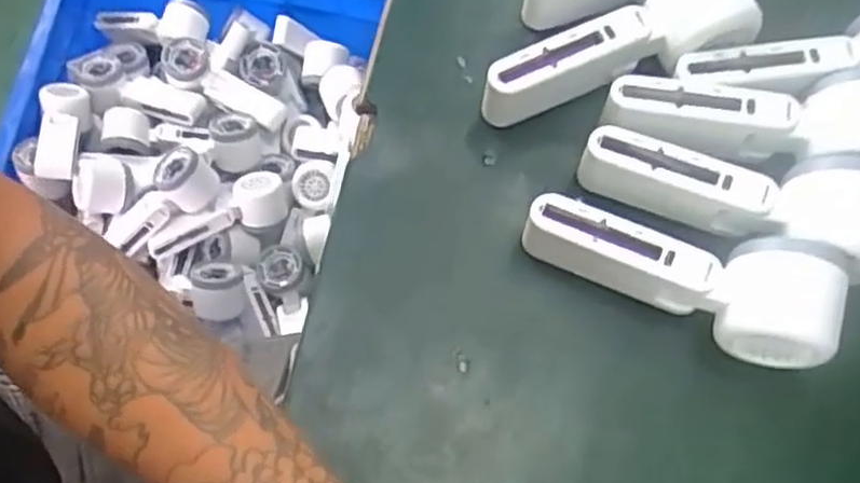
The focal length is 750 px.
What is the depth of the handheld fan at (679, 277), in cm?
39.8
